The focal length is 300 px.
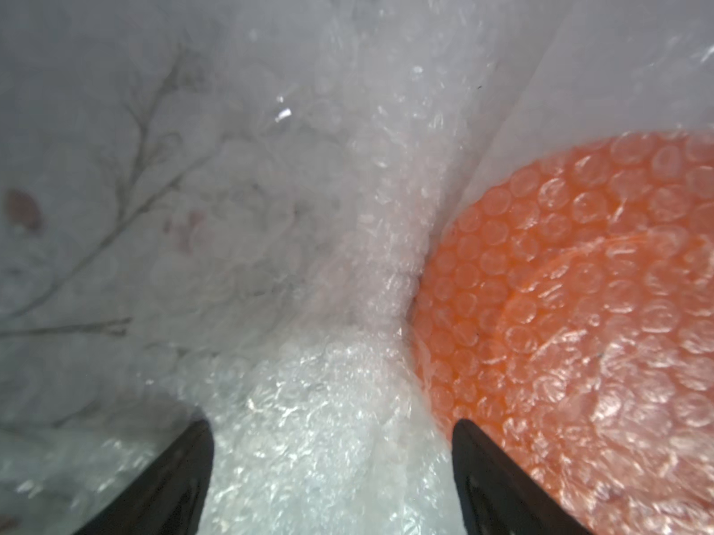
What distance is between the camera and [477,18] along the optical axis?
11.7 cm

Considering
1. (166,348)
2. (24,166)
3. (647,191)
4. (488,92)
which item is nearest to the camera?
(24,166)

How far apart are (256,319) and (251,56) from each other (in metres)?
0.068

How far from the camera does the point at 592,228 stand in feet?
0.340

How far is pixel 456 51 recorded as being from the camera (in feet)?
0.376

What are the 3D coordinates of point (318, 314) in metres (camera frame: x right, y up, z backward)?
(-0.014, -0.015, -0.103)

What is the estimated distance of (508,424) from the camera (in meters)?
0.118

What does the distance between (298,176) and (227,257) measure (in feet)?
0.100

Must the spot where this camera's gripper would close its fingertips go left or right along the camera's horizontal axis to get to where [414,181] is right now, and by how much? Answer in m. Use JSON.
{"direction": "right", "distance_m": 0.027}

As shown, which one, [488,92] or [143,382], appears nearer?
[143,382]

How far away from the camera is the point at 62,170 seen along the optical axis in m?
0.060

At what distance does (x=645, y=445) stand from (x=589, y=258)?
63 mm

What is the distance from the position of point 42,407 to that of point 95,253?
0.035 metres

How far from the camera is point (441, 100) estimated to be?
0.115m

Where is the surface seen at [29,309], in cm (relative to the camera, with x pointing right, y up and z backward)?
(-7.1, -0.9, -6.1)

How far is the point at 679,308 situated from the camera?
9.9 centimetres

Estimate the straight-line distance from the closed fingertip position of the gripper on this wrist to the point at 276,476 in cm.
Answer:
3.4

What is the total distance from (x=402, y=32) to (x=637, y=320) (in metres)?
0.117

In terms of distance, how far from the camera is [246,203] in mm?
82

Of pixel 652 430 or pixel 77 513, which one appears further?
pixel 652 430

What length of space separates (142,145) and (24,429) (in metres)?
0.066

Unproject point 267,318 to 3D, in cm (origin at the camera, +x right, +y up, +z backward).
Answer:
(-2.8, -1.5, -9.2)

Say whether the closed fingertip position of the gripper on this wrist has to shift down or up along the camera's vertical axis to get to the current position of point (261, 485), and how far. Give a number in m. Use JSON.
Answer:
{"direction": "down", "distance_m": 0.022}

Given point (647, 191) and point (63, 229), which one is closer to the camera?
point (63, 229)

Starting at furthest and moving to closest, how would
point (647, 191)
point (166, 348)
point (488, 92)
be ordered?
point (488, 92) > point (647, 191) > point (166, 348)

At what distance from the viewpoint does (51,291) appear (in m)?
0.062

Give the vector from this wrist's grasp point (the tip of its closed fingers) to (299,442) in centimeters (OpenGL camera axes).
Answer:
(-1.6, -1.1, -1.5)
